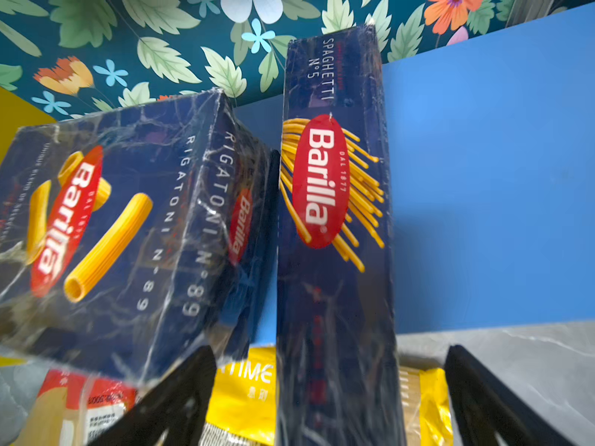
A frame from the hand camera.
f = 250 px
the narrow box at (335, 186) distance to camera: 13 centimetres
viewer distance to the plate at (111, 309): No plate in this image
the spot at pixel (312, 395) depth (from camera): 10 centimetres
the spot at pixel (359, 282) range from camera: 11 centimetres
